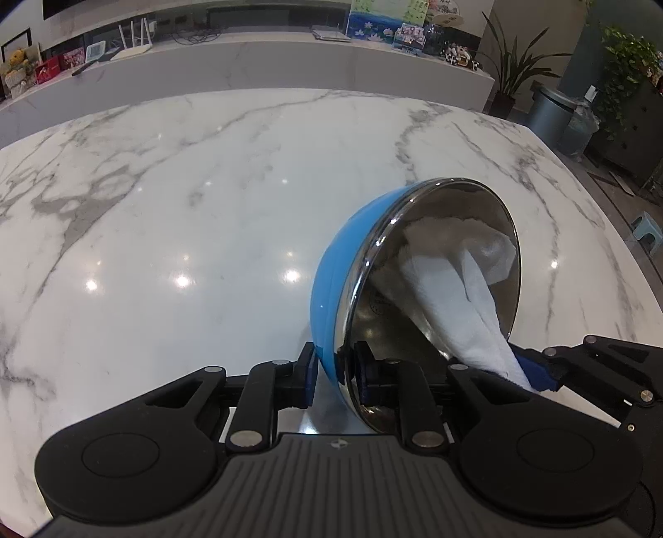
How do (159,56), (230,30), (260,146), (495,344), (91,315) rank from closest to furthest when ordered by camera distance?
(495,344) < (91,315) < (260,146) < (159,56) < (230,30)

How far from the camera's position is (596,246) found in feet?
1.058

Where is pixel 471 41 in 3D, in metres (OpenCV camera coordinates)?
(0.742, -1.290, 1.219)

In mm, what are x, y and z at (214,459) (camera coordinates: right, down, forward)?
(-25, 38, 51)

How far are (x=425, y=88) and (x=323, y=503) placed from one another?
1600mm

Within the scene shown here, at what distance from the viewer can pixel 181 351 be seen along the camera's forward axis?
17.4cm

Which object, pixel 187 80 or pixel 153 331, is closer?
pixel 153 331

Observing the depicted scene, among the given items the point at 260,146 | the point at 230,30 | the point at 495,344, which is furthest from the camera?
the point at 230,30

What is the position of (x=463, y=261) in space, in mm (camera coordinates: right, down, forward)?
(67, -7, 155)

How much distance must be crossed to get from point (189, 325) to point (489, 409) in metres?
0.181

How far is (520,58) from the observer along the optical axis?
1.199m

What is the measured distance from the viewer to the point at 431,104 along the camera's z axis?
476 millimetres

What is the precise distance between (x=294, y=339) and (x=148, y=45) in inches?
61.86

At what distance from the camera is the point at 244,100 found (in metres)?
0.382

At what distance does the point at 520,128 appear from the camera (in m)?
0.519

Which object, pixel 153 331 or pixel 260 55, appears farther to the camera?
pixel 260 55

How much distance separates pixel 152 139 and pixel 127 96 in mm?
1178

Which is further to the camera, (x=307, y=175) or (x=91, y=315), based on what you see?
(x=307, y=175)

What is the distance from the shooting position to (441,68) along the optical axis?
1.174 meters

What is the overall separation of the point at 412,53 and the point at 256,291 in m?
1.470

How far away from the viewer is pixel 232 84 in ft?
3.622

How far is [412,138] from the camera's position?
1.232ft

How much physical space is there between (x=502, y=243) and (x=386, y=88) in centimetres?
139.6
